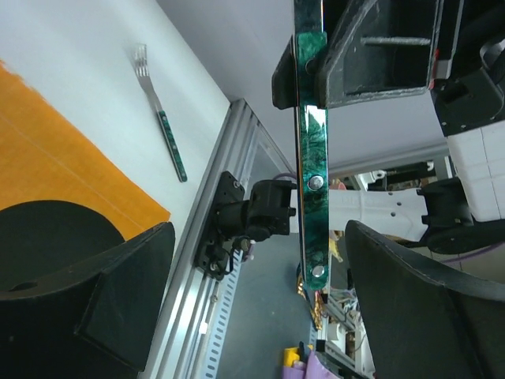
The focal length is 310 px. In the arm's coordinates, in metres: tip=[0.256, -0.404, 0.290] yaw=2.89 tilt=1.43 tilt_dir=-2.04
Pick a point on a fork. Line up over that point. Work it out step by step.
Fork: at (140, 51)
Where the gripper would land: (21, 278)
Error right in the image: about 0.055 m
Error up in the image: about 0.347 m
Image right, in the arm's axes = (cos(yaw), sin(yaw)) = (cos(2.89), sin(2.89)) = (-0.969, 0.249)
Image up, in the arm's axes = (-sin(yaw), cos(yaw)) = (-0.249, -0.969)
Move = error right * image right + error up * image up = 0.055 * (-0.969, 0.249) + 0.347 * (-0.249, -0.969) = (-0.140, -0.323) m
Target = tip + move = (0.256, -0.404) + (-0.140, -0.323) = (0.116, -0.727) m
Length of the move = sqrt((-0.140)^2 + (-0.323)^2) = 0.352 m
Lined up before moving (within 0.02 m)? 0.352 >= 0.02, so no
